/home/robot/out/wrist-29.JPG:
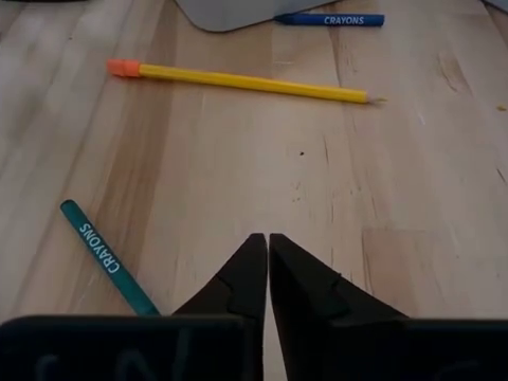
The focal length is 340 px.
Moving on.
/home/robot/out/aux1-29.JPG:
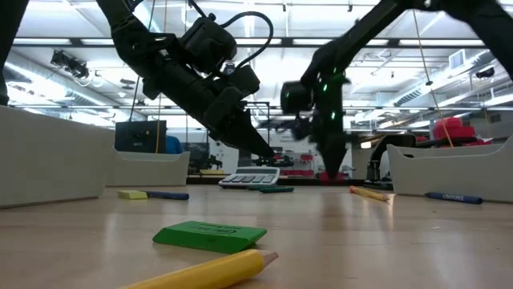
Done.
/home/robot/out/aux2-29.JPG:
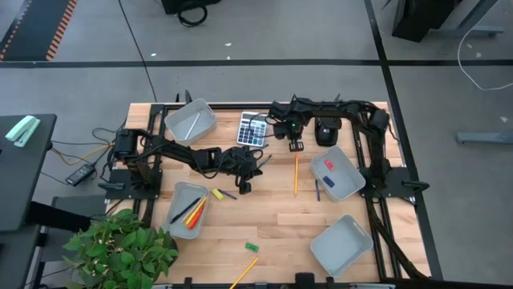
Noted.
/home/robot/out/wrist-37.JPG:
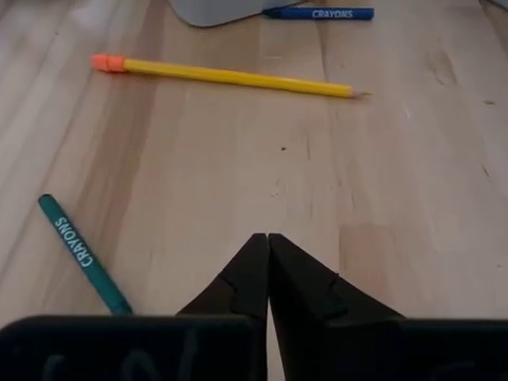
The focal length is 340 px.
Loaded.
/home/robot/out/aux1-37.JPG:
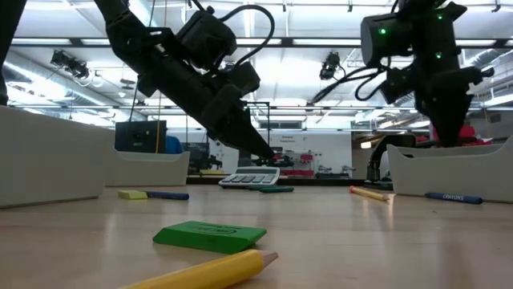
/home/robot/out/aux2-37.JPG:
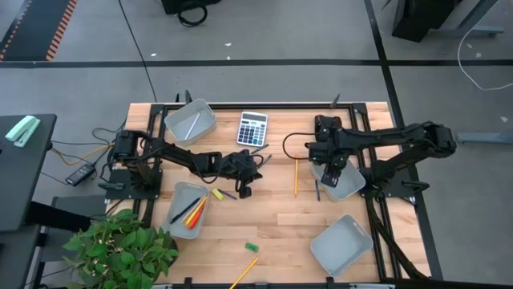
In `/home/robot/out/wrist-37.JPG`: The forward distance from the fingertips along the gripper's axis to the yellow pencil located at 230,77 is 145 millimetres.
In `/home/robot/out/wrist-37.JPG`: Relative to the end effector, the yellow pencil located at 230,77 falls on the left.
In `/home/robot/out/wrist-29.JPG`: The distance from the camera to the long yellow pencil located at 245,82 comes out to 230 millimetres.
